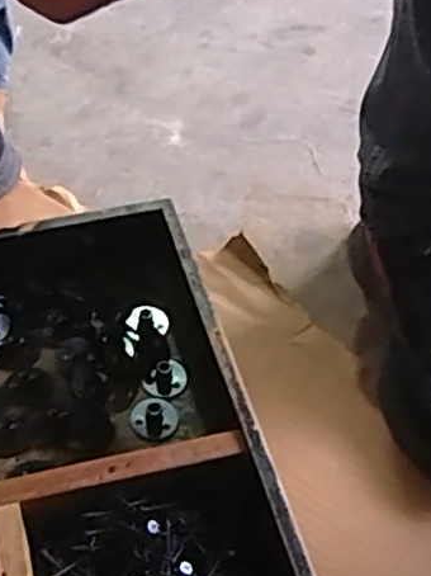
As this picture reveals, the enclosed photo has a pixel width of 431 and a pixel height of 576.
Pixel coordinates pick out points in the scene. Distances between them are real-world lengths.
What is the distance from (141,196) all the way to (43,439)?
0.302 meters

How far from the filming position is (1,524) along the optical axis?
436mm

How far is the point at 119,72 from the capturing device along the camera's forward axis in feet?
2.946

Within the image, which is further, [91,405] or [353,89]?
[353,89]

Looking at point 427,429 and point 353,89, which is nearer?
point 427,429

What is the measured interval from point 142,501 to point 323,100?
0.541 metres

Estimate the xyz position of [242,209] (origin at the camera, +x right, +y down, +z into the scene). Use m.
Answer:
(0.025, -0.073, 0.750)

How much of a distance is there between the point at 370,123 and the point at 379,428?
0.759 feet

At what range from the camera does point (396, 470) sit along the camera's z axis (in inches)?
22.34

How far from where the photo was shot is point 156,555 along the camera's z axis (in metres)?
0.449

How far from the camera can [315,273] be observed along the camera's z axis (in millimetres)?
702

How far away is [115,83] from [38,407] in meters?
0.460

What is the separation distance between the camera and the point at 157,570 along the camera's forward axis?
0.444m

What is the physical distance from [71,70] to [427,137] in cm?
48.8

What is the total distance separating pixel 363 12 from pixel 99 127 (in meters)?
0.374

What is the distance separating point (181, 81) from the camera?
88.1 cm

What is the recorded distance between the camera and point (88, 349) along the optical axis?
23.15 inches

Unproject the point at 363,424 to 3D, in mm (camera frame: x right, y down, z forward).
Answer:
(114, 107, 592)

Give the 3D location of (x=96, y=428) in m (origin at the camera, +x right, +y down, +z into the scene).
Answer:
(-0.088, 0.105, 0.547)

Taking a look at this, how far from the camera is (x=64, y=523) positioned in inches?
18.07
